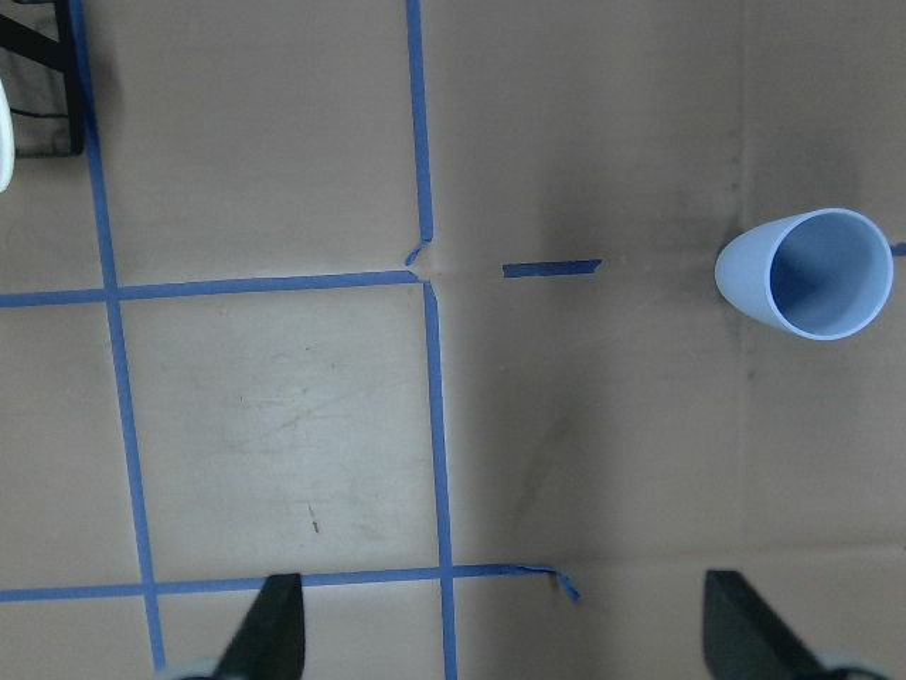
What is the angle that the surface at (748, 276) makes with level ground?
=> roughly 83°
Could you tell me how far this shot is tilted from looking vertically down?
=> roughly 9°
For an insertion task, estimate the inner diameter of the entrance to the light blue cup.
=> roughly 7.4 cm
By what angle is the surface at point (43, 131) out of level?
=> roughly 4°
